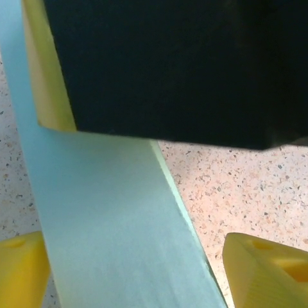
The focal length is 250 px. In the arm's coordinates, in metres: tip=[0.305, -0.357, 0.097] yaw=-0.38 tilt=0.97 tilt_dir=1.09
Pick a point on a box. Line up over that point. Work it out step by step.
Box: at (108, 211)
Spot straight below the gripper: (137, 245)
Gap right in the image ≈ -0.011 m
Gap up in the image ≈ 0.006 m
Image right, in the arm's axes = (cos(yaw), sin(yaw)) = (cos(-0.38), sin(-0.38)) = (0.929, -0.371)
Image up, in the arm's axes = (-sin(yaw), cos(yaw)) = (0.371, 0.929)
Move = gap right × image right + gap up × image up = -0.011 × (0.929, -0.371) + 0.006 × (0.371, 0.929) = (-0.008, 0.010) m
Target = tip + move = (0.305, -0.357) + (-0.008, 0.010) = (0.297, -0.347) m
Length of the move = √((-0.008)² + 0.010²) = 0.013 m
Lined up already (within 0.02 m)? 0.013 < 0.02, so yes
